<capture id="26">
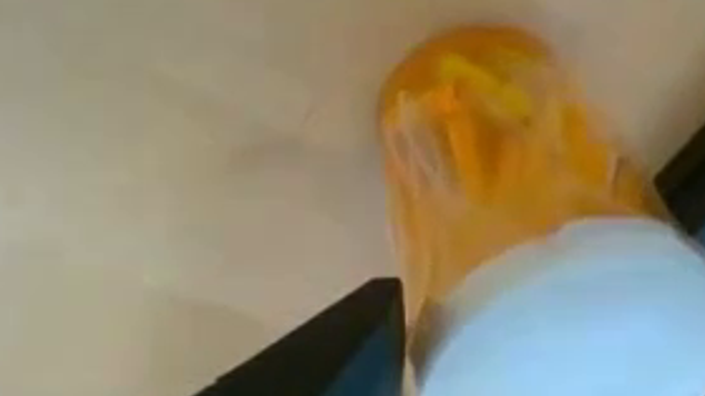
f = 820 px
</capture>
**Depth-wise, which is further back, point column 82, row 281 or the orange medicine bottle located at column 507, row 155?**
point column 82, row 281

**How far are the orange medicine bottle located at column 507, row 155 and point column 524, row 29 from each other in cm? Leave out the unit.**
4.0

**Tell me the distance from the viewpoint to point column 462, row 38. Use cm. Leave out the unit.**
14.3

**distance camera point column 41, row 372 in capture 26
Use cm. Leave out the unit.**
18.6

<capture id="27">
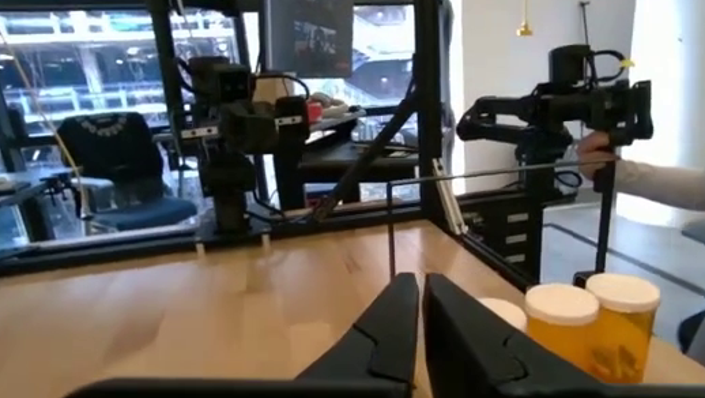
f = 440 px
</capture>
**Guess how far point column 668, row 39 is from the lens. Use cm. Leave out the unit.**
301.0

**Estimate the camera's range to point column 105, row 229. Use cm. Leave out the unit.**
268.5

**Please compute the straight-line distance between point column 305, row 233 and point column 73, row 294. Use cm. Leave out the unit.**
35.8

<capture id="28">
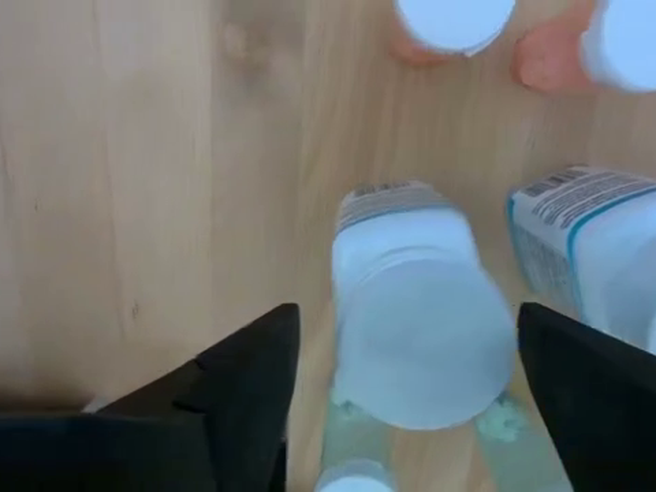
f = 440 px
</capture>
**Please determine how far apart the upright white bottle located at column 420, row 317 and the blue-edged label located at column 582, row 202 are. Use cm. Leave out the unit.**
6.7

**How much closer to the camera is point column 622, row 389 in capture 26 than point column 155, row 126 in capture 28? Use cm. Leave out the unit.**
11.0

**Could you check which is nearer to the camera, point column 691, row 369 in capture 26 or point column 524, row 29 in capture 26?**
point column 691, row 369 in capture 26

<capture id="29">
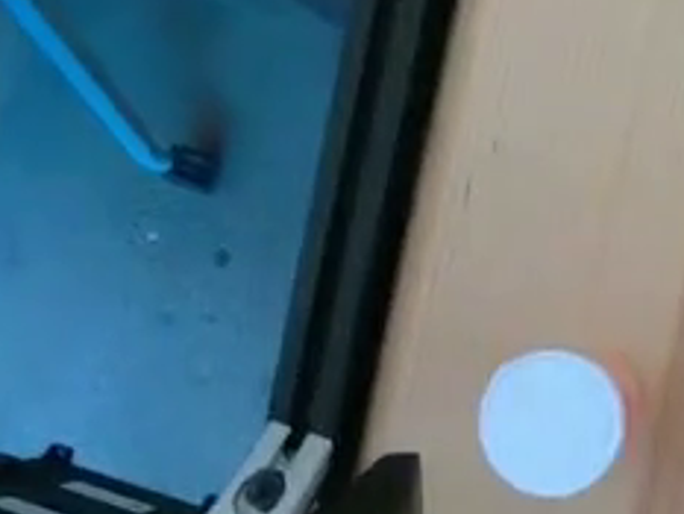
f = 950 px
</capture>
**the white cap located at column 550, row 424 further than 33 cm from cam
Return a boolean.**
False

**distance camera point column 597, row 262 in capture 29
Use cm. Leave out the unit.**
22.3

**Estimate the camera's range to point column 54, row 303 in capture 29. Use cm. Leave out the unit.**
131.7

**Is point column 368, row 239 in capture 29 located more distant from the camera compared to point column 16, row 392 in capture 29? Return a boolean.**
False

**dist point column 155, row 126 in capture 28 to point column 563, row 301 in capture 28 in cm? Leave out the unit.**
18.6

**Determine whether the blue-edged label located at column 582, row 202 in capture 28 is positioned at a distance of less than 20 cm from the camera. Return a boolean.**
True

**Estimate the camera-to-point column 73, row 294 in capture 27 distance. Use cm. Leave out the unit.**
63.1

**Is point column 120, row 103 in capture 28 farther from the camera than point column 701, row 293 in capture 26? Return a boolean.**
True

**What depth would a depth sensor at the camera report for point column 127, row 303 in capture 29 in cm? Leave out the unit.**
126.5

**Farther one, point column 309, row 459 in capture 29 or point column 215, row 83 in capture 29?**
point column 215, row 83 in capture 29

